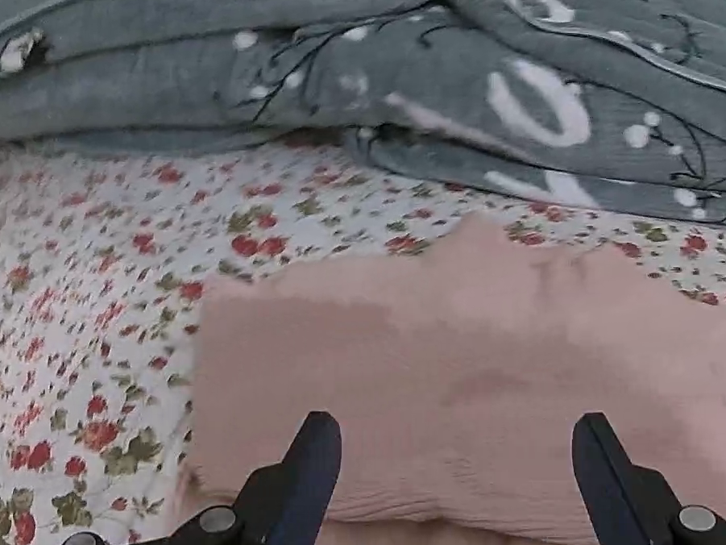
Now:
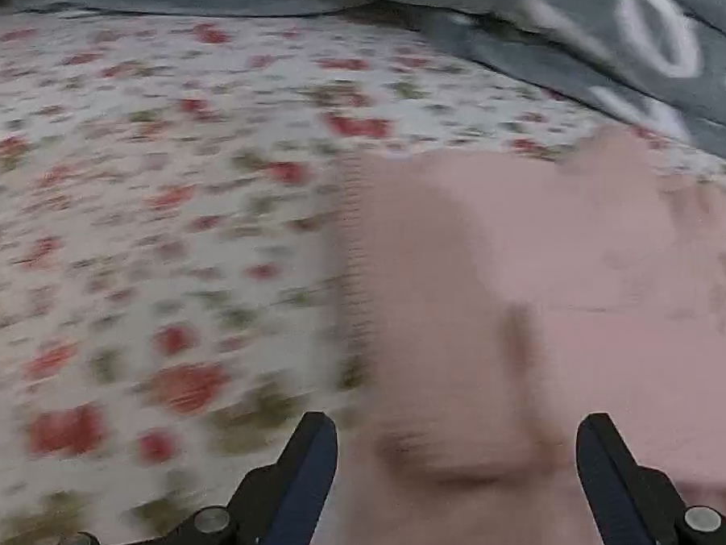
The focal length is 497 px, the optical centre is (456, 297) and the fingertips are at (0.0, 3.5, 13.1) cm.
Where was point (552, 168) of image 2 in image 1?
[416, 261]
